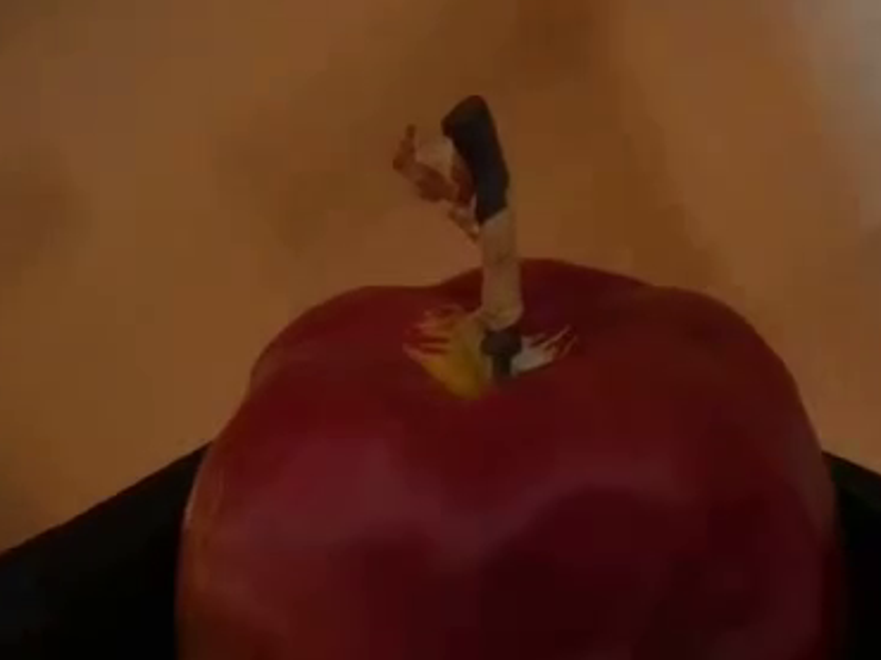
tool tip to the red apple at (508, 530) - 2 inches
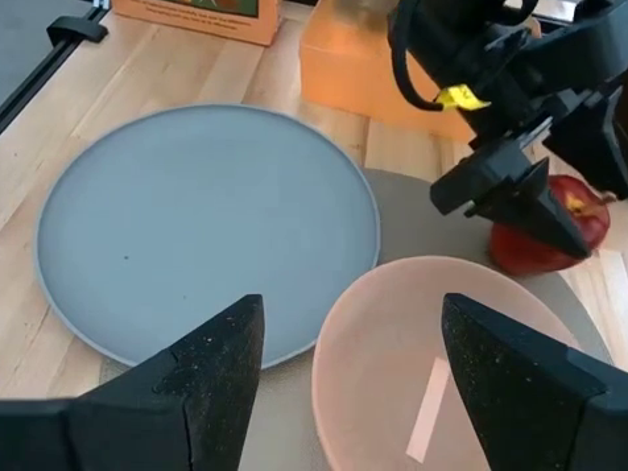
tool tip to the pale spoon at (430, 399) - 9 inches
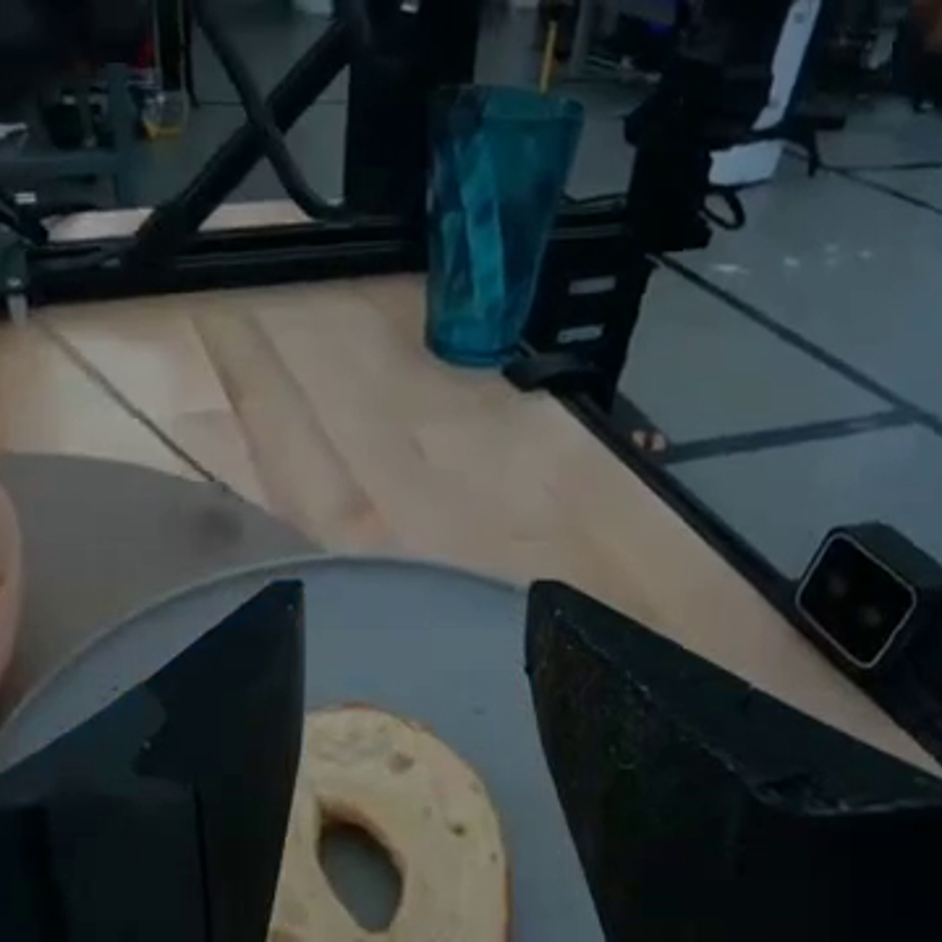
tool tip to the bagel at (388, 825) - 7 inches
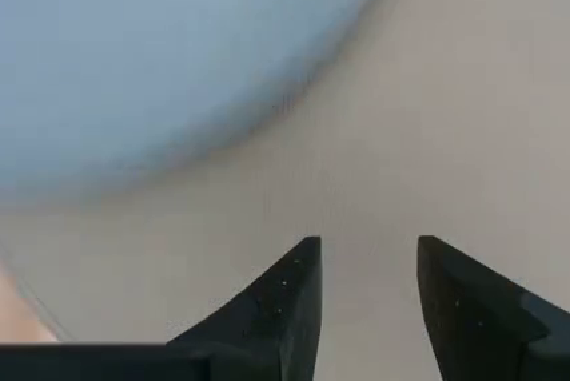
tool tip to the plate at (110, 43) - 4 inches
